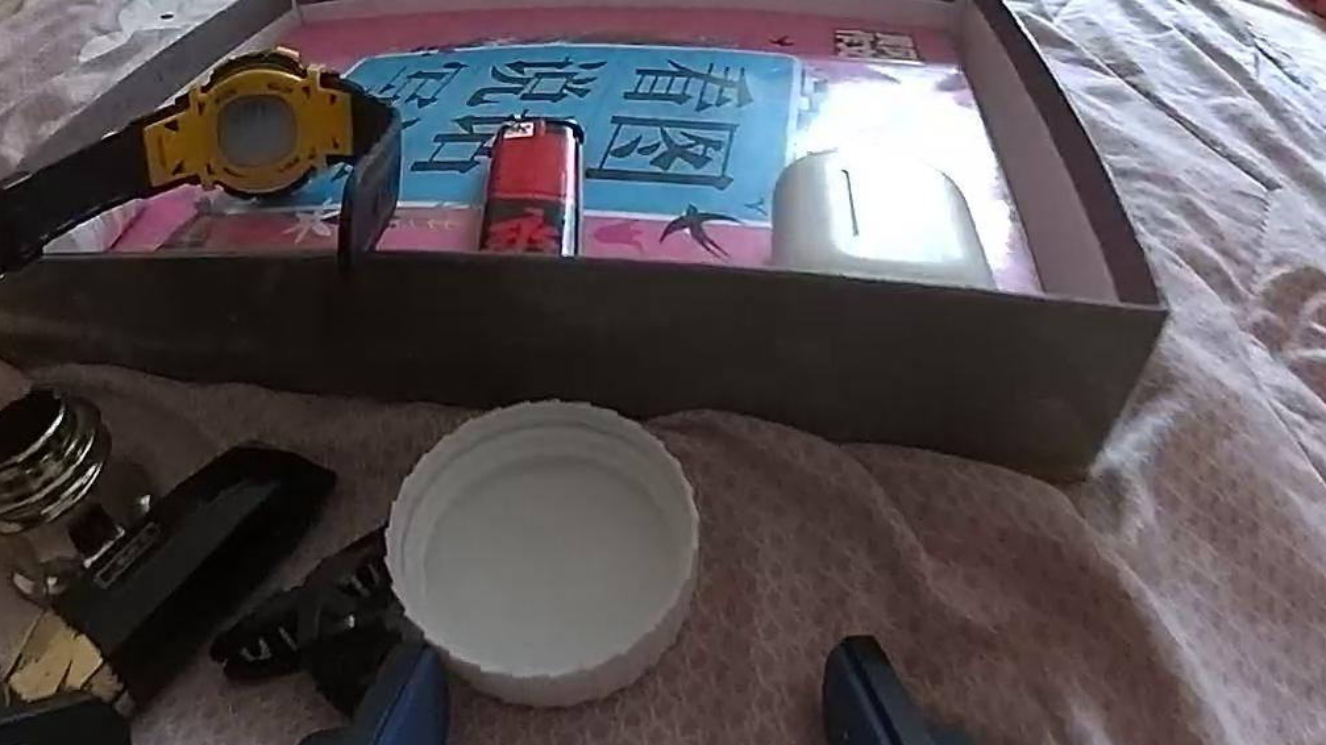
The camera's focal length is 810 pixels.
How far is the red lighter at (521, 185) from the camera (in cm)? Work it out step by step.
Real size: about 2.2 cm
Edge pixels: (489, 183), (580, 189)
Size in the image = sqrt((580 - 489)^2 + (189 - 183)^2) = 91 px
Depth = focal length * real size / size in the image = 810 * 2.2 / 91 = 19.6 cm
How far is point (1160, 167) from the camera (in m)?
0.21
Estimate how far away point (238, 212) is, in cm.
20.8
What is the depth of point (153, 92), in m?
0.25
